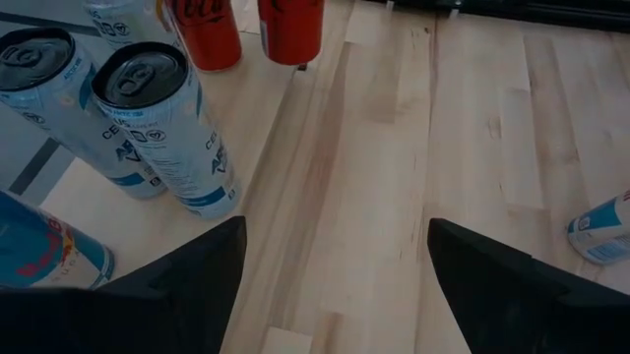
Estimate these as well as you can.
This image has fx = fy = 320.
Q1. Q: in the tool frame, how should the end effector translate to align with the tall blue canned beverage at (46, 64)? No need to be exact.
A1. Left by 7 inches; up by 2 inches

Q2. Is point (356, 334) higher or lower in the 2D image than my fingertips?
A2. Lower

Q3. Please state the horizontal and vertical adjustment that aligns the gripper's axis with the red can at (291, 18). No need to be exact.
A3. Left by 1 inch; up by 4 inches

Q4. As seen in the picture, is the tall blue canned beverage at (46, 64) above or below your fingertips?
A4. Above

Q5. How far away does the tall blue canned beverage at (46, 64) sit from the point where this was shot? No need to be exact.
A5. Approx. 7 inches

